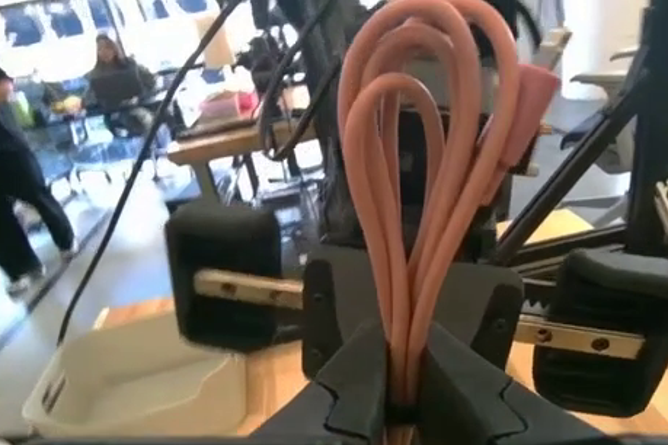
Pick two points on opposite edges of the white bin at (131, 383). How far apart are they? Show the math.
Physical size ≈ 20.8 cm
Edges: (44, 374), (245, 374)
Apparent size = 245 - 44 = 201 px
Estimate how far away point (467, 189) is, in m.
0.084
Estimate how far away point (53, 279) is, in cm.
297.6
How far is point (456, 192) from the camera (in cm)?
8.5
